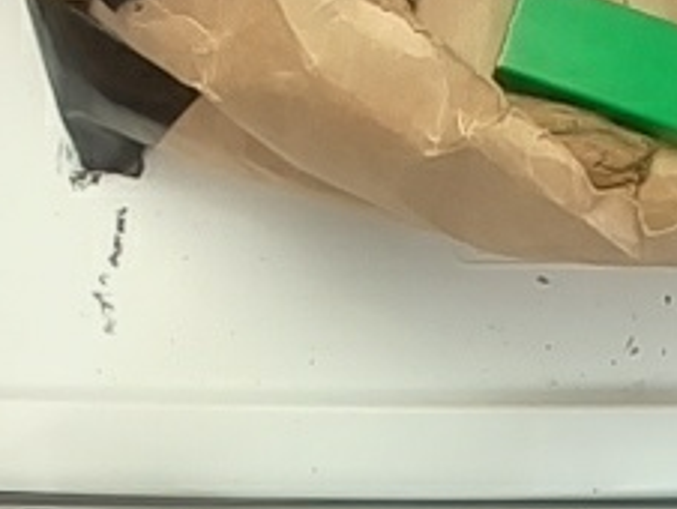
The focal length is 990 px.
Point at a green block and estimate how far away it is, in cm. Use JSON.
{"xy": [594, 52], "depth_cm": 27.1}
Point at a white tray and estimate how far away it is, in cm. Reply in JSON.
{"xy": [184, 333], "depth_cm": 28.4}
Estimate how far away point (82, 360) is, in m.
0.285
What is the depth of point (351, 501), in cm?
28.5
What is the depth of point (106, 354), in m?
0.284
